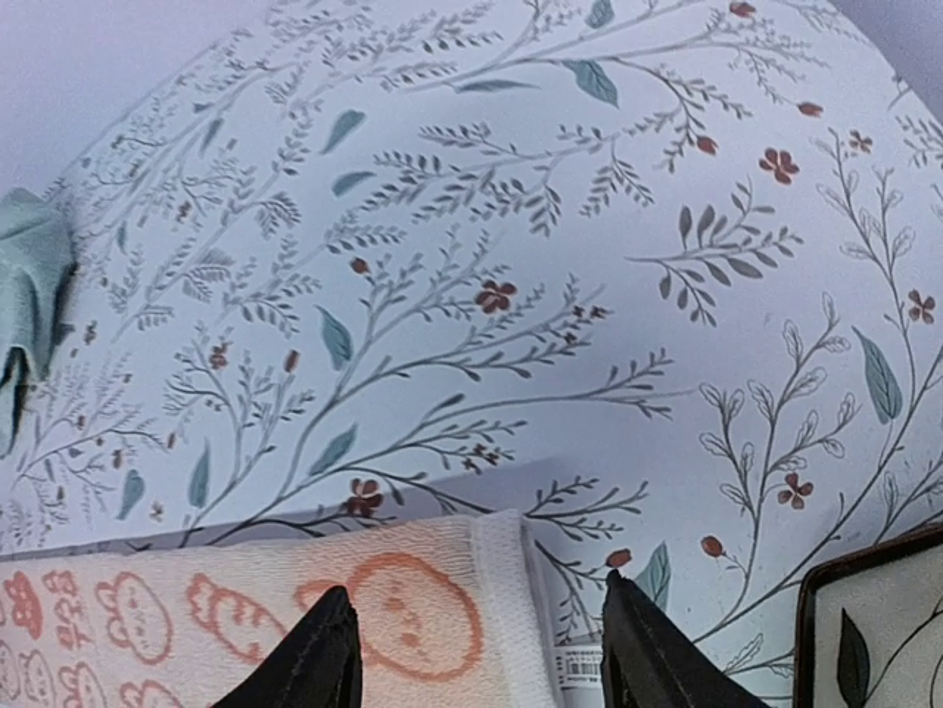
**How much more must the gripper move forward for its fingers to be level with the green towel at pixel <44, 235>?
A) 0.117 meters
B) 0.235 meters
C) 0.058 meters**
B

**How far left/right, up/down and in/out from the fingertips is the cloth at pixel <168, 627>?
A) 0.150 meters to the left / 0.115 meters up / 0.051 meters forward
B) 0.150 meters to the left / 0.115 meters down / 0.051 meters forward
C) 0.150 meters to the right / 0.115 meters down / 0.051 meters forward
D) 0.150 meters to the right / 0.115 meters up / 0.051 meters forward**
B

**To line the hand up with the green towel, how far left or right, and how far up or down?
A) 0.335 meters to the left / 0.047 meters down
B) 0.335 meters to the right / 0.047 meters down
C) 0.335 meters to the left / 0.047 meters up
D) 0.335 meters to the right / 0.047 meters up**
C

